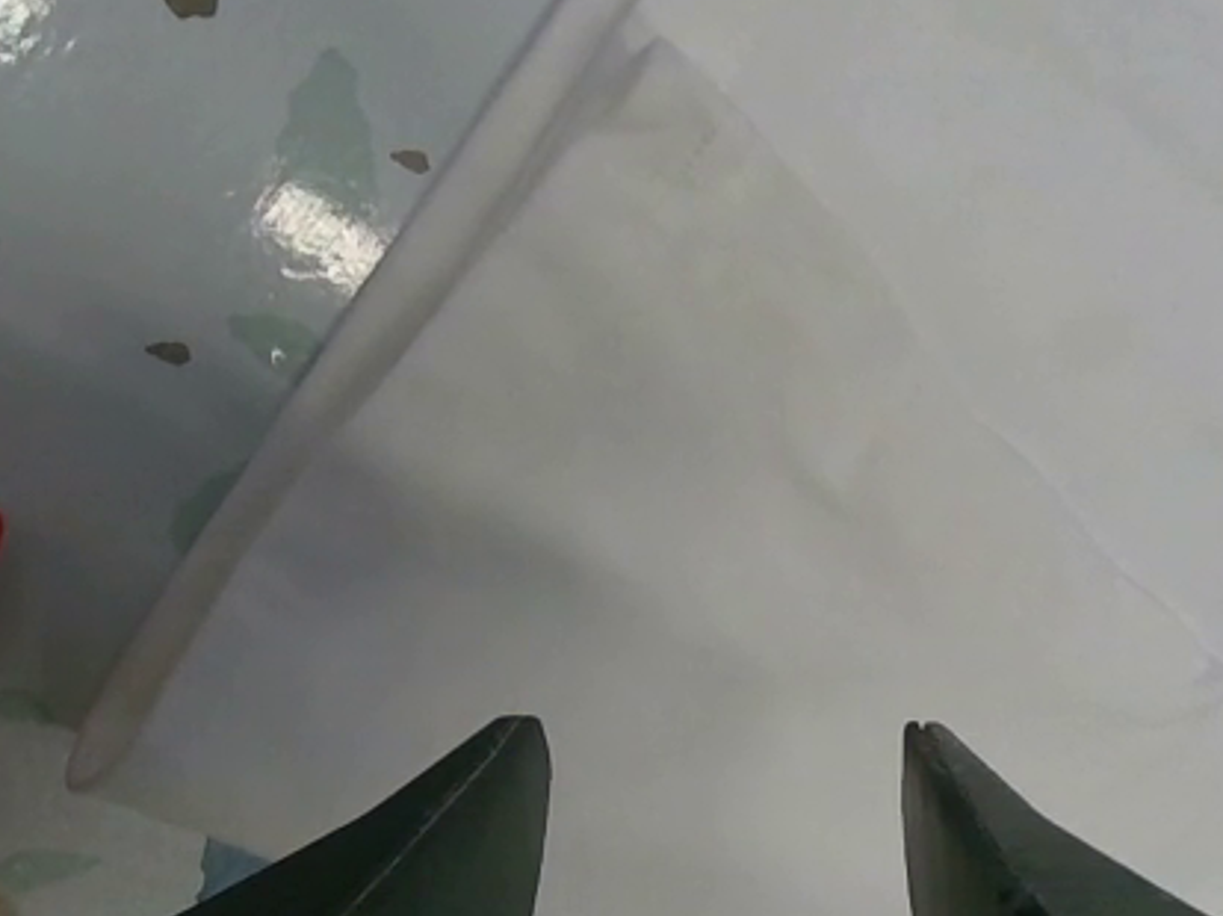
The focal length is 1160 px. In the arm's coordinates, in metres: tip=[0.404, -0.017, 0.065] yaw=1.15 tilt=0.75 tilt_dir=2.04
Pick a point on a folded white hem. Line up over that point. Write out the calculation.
Folded white hem: pixel (707, 486)
Spot straight below the gripper: (566, 619)
Offset right in the image ~ 0.026 m
Offset up in the image ~ 0.019 m
Image right, in the arm's axes = (cos(yaw), sin(yaw)) = (cos(1.15), sin(1.15)) = (0.408, 0.913)
Image up, in the arm's axes = (-sin(yaw), cos(yaw)) = (-0.913, 0.408)
Move = offset right * image right + offset up * image up = 0.026 * (0.408, 0.913) + 0.019 * (-0.913, 0.408) = (-0.007, 0.031) m
Goal = tip + move = (0.404, -0.017) + (-0.007, 0.031) = (0.397, 0.014) m
Length of the move = sqrt((-0.007)**2 + 0.031**2) = 0.032 m
Lined up to begin with (within 0.02 m)? 0.032 >= 0.02, so no
